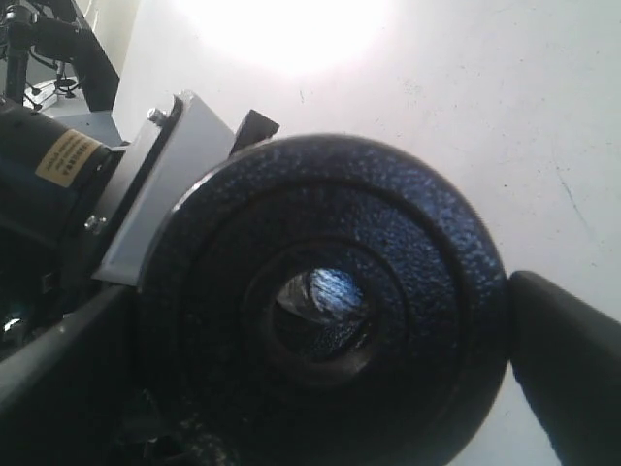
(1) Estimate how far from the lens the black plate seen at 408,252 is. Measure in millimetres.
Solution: 99 mm.
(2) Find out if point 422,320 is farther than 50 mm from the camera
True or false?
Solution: True.
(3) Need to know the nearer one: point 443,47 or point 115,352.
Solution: Point 115,352.
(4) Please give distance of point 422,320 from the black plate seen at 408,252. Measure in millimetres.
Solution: 15 mm.
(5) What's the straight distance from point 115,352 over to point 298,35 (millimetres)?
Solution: 466 mm.
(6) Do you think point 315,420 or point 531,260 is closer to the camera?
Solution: Point 315,420.
